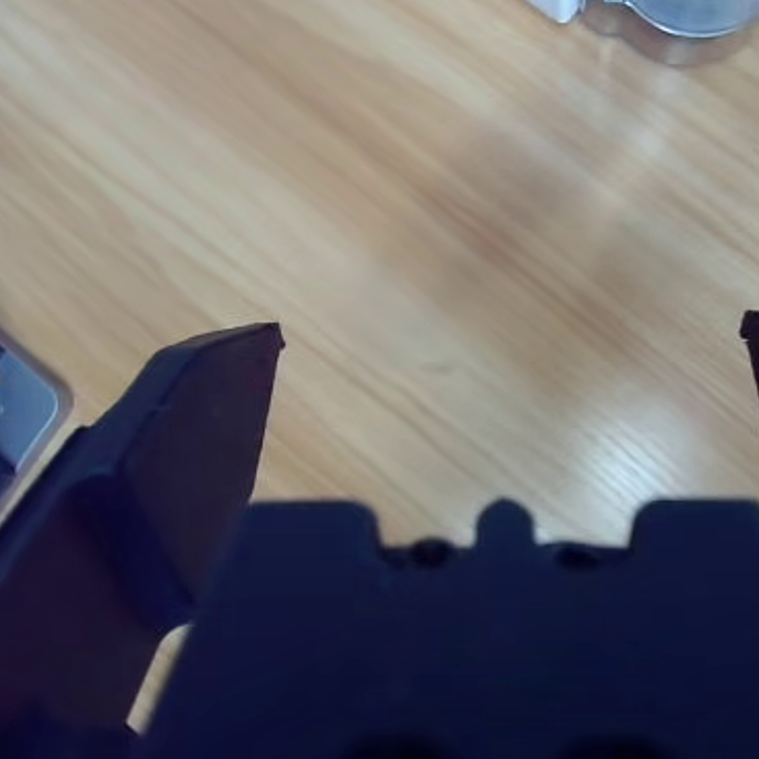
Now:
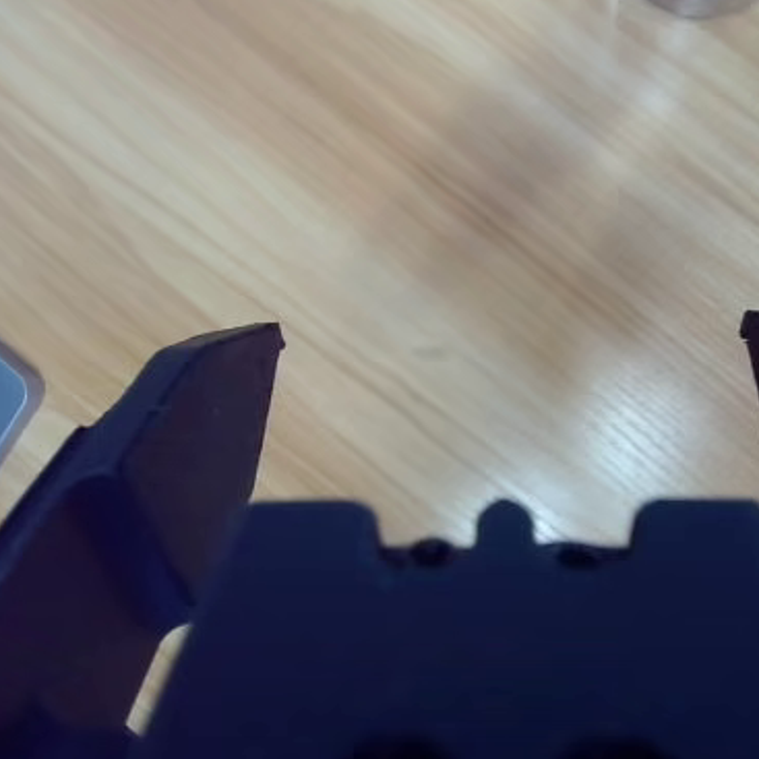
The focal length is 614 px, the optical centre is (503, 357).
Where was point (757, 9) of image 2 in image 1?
[737, 59]
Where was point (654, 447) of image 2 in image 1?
[648, 457]
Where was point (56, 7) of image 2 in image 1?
[101, 52]
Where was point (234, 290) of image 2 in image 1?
[255, 309]
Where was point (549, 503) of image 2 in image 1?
[549, 511]
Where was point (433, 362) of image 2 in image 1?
[440, 377]
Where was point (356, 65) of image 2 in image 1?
[374, 106]
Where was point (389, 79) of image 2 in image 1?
[404, 119]
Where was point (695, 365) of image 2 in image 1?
[685, 379]
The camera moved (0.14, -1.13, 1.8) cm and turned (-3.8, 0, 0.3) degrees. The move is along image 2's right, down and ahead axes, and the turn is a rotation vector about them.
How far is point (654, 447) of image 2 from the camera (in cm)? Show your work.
In image 1: (648, 457)
Lens distortion: small
Corrected for the turn = (648, 457) rotated by (3.8, 0, -0.3) degrees = (647, 415)
Shift in y = 415 - 447 = -32 px
Pixels from centre = 415 - 357 = 58 px
Depth = (focal length * move down - pixels from centre * move ahead) / shift = (614 * (-1.13) - 58 * 1.8) / (-32) = (-693.82 - 104.4) / (-32) = -798.22 / (-32) = 24.9 cm
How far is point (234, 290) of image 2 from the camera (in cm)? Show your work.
In image 1: (255, 309)
Lens distortion: small
Corrected for the turn = (255, 309) rotated by (3.8, 0, -0.3) degrees = (253, 269)
Shift in y = 269 - 290 = -21 px
Pixels from centre = 269 - 357 = -88 px
Depth = (focal length * move down - pixels from centre * move ahead) / shift = (614 * (-1.13) - (-88) * 1.8) / (-21) = (-693.82 - (-158.4)) / (-21) = -535.42 / (-21) = 25.5 cm
